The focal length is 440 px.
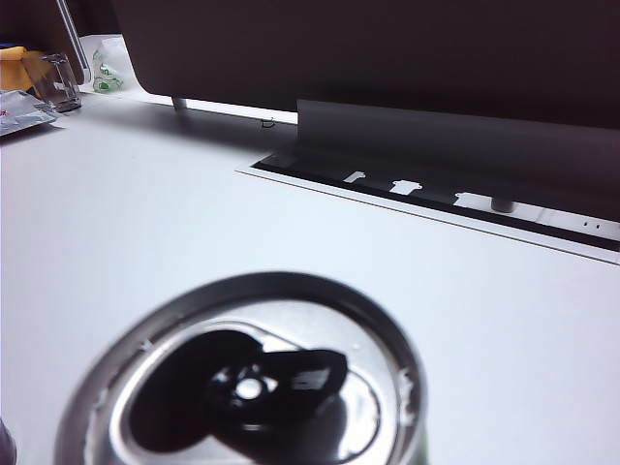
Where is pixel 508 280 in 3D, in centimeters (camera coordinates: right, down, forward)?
(12.9, 3.3, 29.6)

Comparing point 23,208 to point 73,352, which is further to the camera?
point 23,208

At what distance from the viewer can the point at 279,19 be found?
1.743ft

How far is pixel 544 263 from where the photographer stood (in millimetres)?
306

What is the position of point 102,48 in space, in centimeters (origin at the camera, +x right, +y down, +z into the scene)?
(-44.4, -37.9, 92.1)

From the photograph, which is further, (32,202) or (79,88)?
(79,88)

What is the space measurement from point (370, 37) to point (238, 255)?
0.909 feet

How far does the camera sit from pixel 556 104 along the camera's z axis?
38.6cm

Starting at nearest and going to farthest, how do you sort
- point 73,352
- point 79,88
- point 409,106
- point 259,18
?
point 73,352, point 409,106, point 259,18, point 79,88

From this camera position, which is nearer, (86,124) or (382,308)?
(382,308)

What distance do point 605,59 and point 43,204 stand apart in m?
0.558

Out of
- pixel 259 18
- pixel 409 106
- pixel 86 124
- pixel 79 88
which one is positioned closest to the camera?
pixel 409 106

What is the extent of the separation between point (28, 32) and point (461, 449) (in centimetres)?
110.6

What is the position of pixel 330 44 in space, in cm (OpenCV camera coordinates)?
(1.7, -21.2, 50.2)

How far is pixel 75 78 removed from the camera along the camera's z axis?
85.6cm

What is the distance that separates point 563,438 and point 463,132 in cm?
29.4

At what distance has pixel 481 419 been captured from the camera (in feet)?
0.696

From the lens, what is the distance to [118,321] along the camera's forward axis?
0.999 feet

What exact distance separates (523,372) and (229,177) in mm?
360

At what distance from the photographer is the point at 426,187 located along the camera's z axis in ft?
1.374

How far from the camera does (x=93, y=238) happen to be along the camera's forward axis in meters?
0.409

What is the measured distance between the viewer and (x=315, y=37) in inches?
20.11

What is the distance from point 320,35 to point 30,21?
29.09 inches
